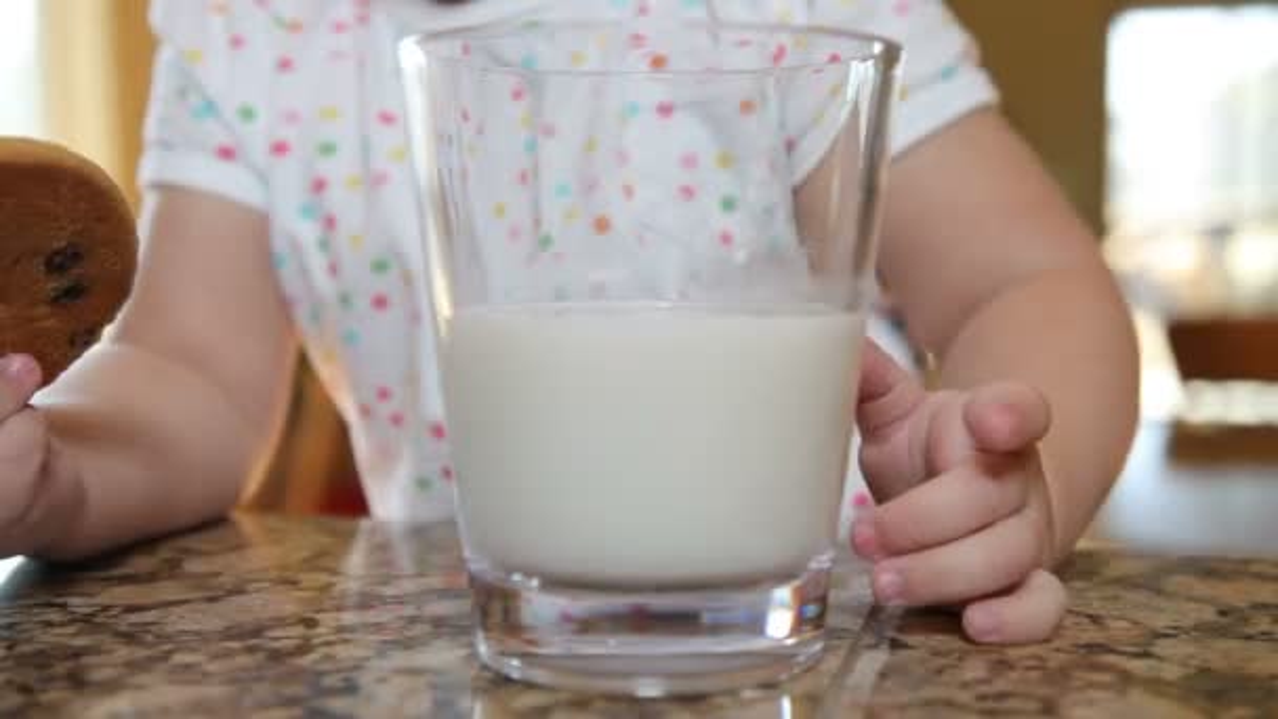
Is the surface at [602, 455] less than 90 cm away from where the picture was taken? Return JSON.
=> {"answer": true}
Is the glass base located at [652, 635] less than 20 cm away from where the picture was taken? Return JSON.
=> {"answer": false}
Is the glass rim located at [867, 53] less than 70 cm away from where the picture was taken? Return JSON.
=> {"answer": true}
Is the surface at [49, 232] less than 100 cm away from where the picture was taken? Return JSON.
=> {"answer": true}
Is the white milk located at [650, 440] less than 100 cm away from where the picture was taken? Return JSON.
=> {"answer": true}
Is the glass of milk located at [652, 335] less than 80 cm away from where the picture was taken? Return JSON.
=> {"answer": true}
